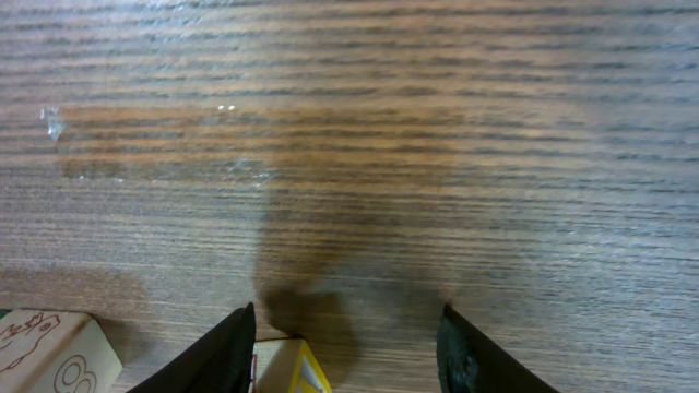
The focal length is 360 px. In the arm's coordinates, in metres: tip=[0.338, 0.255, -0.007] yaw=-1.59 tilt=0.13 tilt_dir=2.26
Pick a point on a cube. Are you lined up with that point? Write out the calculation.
Cube: pixel (285, 367)
Spot straight below the gripper: (347, 312)
Offset right in the picture ≈ -0.016 m
Offset up in the picture ≈ -0.012 m
Picture right, in the arm's axes = (cos(yaw), sin(yaw)) = (cos(-1.59), sin(-1.59)) = (-0.019, -1.000)
Picture up, in the arm's axes = (-sin(yaw), cos(yaw)) = (1.000, -0.019)
Move = offset right * picture right + offset up * picture up = -0.016 * (-0.019, -1.000) + (-0.012) * (1.000, -0.019) = (-0.012, 0.016) m
Goal = tip + move = (0.338, 0.255) + (-0.012, 0.016) = (0.326, 0.271) m
Distance to move = sqrt((-0.012)^2 + 0.016^2) = 0.02000 m
Lined up (within 0.02 m)? 0.02000 >= 0.02, so no
